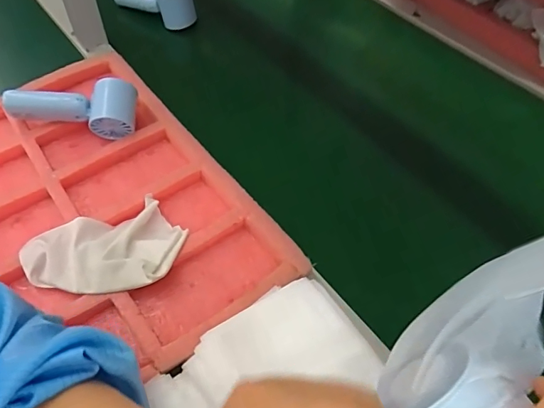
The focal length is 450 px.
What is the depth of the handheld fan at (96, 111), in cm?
54.7
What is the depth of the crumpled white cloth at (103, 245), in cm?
44.6
